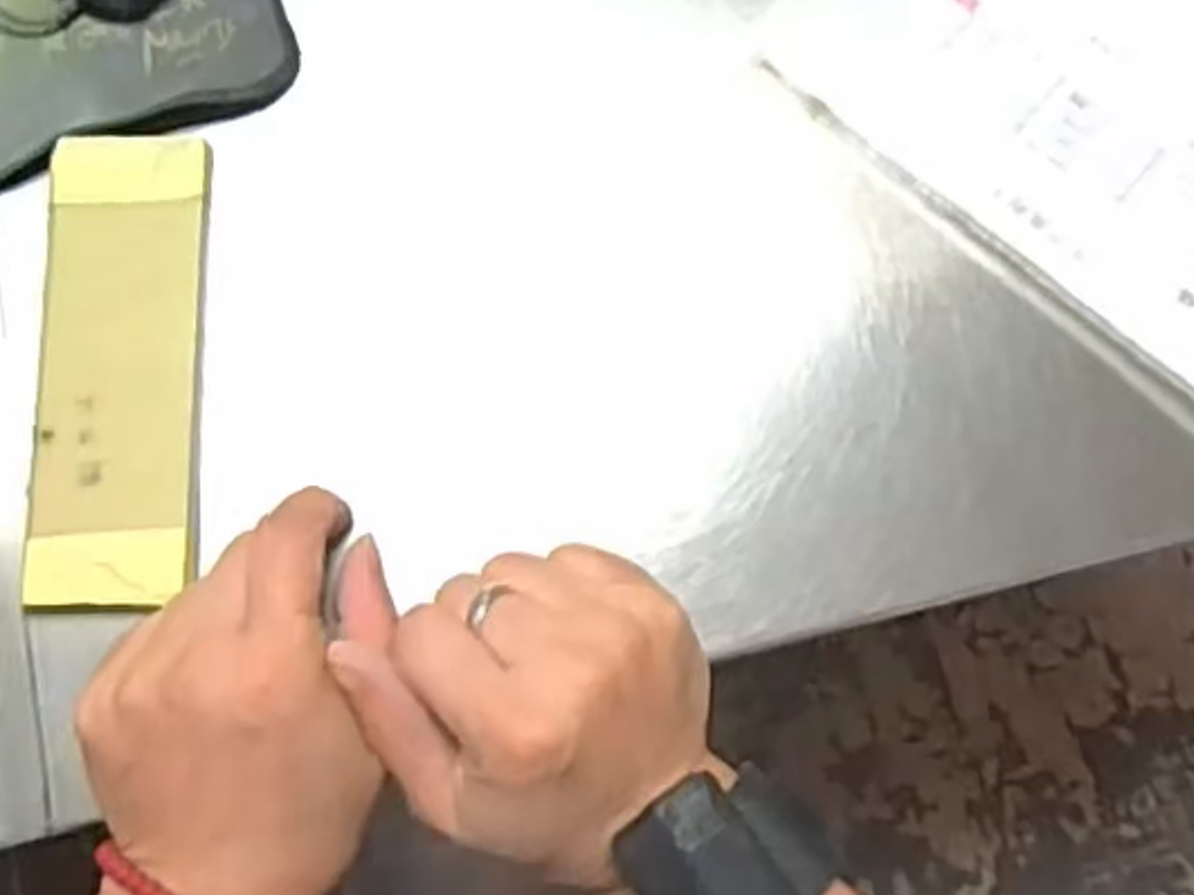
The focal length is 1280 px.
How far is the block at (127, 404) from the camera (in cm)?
40.7
